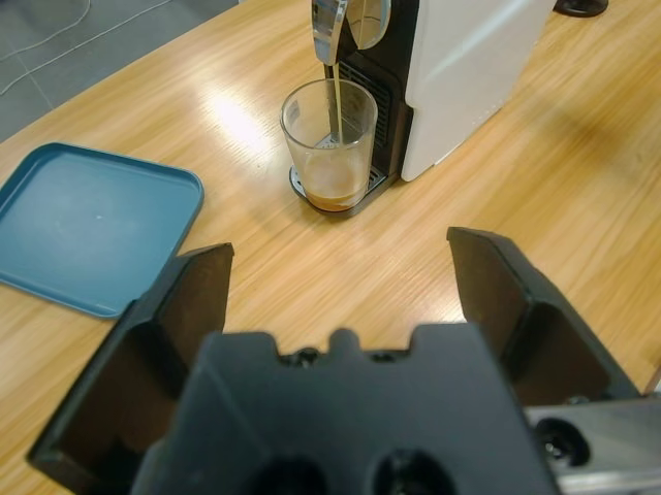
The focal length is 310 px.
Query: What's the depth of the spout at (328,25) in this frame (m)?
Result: 0.187 m.
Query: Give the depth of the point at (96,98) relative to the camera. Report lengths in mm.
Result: 401 mm.
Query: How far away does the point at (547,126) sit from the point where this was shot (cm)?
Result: 35.1 cm.
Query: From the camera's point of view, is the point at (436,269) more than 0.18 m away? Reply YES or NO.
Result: YES.
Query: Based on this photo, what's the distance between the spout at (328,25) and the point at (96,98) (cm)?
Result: 39.0 cm.
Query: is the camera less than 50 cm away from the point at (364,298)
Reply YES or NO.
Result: YES.
